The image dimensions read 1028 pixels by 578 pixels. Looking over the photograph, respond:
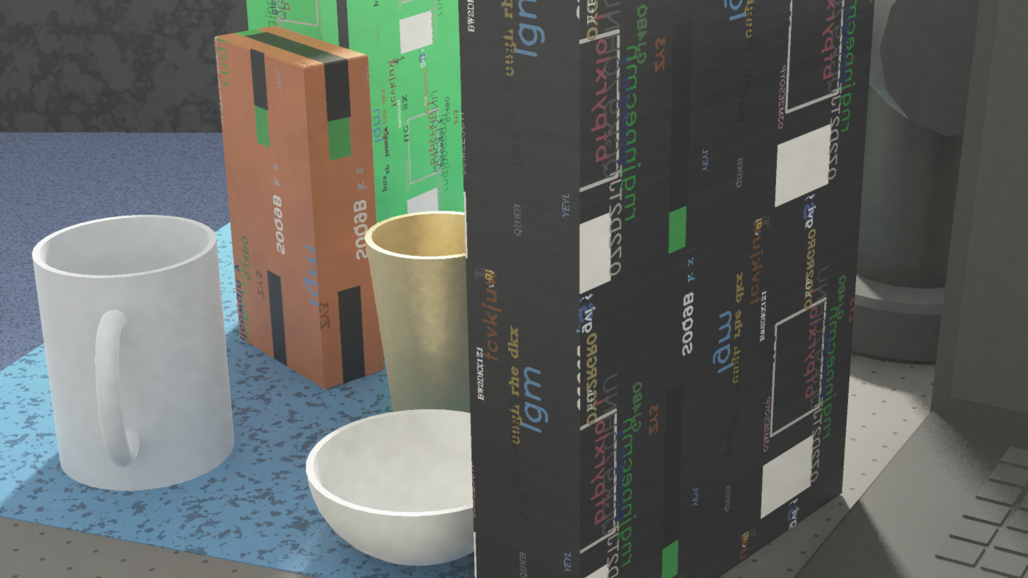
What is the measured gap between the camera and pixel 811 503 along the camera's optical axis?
2.417 feet

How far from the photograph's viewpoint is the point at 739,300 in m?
0.650

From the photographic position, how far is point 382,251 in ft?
2.547

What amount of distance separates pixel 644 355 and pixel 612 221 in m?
0.061

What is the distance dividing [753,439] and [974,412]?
6.66 inches

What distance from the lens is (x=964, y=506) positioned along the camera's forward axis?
2.365 ft

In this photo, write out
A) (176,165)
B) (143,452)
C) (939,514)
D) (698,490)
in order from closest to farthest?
(698,490), (939,514), (143,452), (176,165)

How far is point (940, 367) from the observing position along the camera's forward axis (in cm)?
80.3

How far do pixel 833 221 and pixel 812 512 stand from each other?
0.451ft

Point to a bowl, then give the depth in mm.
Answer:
(399, 480), 750 mm

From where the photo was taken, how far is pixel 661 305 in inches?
24.05

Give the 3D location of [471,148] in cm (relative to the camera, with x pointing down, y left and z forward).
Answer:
(-5.0, 1.5, 58.7)

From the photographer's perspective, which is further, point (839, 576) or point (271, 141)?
point (271, 141)

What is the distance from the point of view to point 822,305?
700 mm

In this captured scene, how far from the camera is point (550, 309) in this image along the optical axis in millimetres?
584

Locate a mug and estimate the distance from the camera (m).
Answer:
(135, 350), 0.744 m

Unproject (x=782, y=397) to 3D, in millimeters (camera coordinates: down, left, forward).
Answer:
(46, -113, 694)

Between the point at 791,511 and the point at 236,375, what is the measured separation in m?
0.321

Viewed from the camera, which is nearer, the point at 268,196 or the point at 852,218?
the point at 852,218
